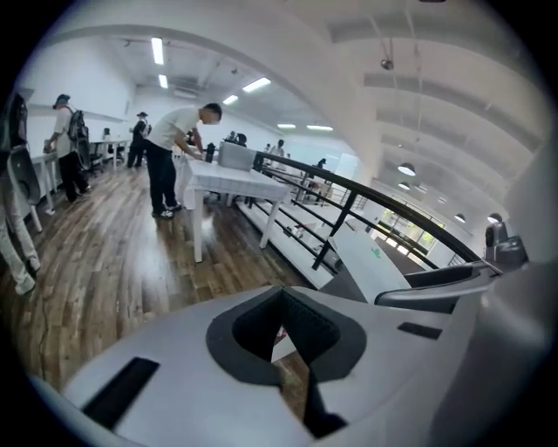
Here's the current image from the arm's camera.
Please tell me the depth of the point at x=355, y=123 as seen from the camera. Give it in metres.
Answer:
Roughly 2.83 m.
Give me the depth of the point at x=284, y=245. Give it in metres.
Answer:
Maybe 1.54 m.
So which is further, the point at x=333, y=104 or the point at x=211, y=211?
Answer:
It would be the point at x=333, y=104.
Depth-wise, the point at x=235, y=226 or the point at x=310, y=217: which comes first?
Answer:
Should be the point at x=235, y=226.
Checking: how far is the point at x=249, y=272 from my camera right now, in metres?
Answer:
1.13 m.
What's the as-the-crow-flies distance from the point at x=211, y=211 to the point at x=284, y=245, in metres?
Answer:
It's about 1.19 m.
